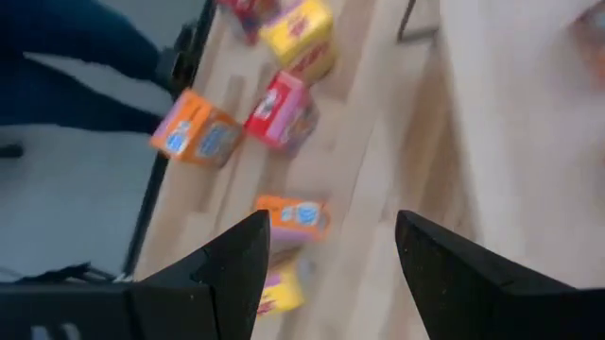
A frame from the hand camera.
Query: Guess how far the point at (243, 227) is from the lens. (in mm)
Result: 88
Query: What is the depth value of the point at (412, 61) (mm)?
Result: 419
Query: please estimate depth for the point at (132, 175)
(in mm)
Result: 1307
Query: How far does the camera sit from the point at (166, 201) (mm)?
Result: 455
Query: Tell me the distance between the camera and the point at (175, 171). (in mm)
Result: 456
